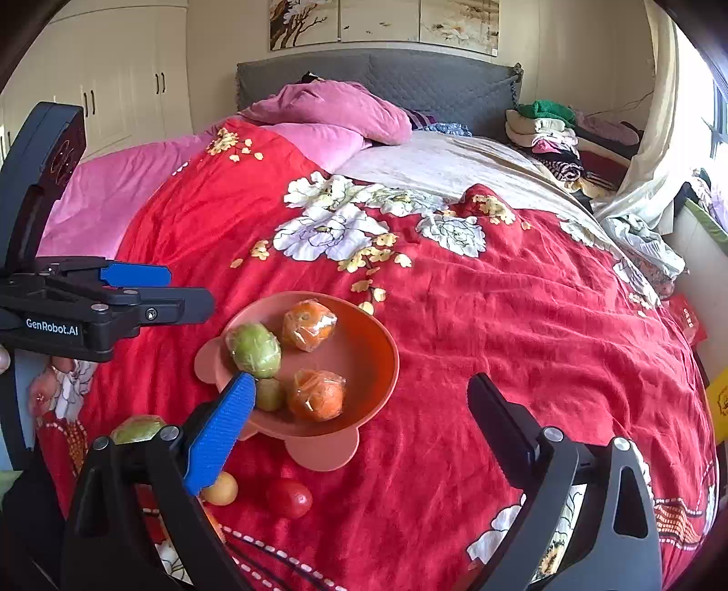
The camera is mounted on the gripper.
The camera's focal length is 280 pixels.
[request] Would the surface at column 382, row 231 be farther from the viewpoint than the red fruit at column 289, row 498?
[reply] yes
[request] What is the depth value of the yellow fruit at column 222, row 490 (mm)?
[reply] 135 mm
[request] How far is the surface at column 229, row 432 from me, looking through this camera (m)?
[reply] 0.085 m
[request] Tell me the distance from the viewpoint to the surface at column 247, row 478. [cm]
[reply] 15.3 cm
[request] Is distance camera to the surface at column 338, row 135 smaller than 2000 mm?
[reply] yes
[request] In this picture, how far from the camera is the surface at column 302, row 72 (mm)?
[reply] 1498 mm
